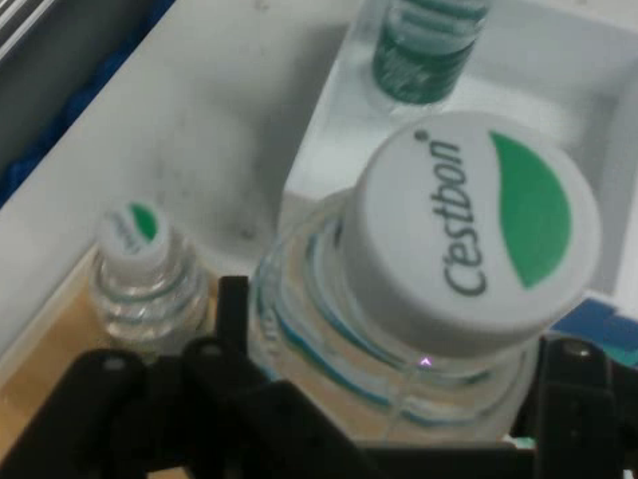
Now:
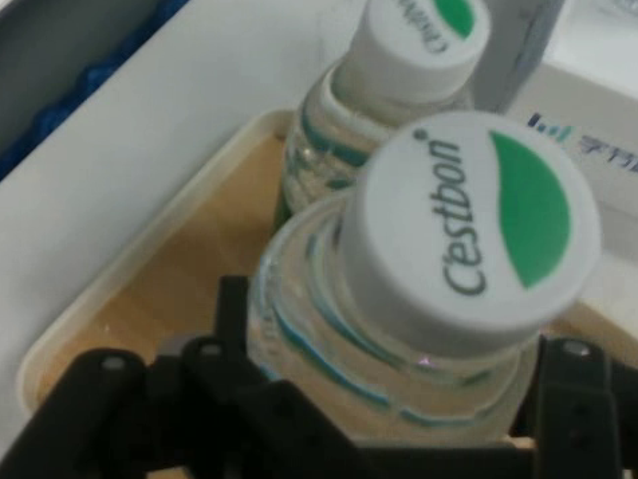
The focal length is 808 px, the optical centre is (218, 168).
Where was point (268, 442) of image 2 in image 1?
on the gripper
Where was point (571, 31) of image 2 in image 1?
[342, 137]
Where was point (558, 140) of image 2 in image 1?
hidden
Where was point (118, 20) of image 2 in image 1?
[33, 122]
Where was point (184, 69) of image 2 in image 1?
[58, 194]
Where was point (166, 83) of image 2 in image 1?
[46, 207]
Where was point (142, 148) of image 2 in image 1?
[29, 260]
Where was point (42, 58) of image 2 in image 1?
out of view
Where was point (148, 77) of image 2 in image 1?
[32, 203]
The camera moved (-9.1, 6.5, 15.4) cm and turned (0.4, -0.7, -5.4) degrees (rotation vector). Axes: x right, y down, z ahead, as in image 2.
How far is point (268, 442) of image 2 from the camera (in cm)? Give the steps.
Same point in image 1: it moves with the camera, so can't triangulate
Estimated depth ≈ 10.2 cm
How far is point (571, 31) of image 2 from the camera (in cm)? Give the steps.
Same point in image 1: (342, 137)
Lens distortion: small
Corrected for the turn = (342, 137) rotated by (-0.4, 0.7, 5.4) degrees = (354, 155)
Shift in x = 354 - 571 = -217 px
Pixels from centre = 354 - 218 = 136 px
Depth = (focal length × move right - pixels from centre × move ahead) / shift = (808 × (-9.1) - 136 × 15.4) / (-217) = (-7352.8 - 2094.4) / (-217) = -9447.2 / (-217) = 43.5 cm
